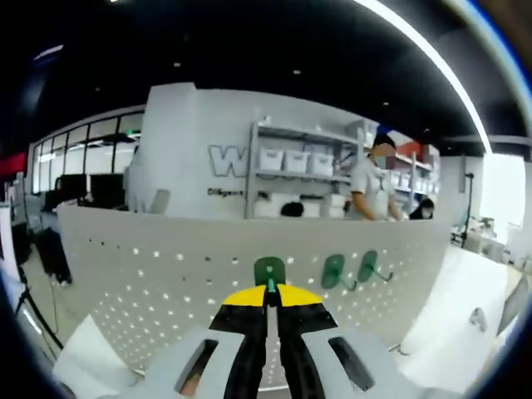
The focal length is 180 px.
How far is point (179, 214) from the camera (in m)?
2.392
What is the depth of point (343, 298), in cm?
18.4
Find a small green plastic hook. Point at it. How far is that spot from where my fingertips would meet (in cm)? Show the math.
Where the fingertips would meet: at (264, 271), depth ≈ 12.4 cm
Small green plastic hook: at (269, 272), depth ≈ 12.9 cm
Ahead = object depth - fingertip depth = 12.9 - 12.4 = 0.5 cm
Right of the fingertips ≈ 0.4 cm
Down from the fingertips ≈ 0.3 cm
Total distance = √(ahead² + right² + down²) = √(0.5² + 0.4² + 0.3²) = 0.7 cm
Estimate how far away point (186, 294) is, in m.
0.151
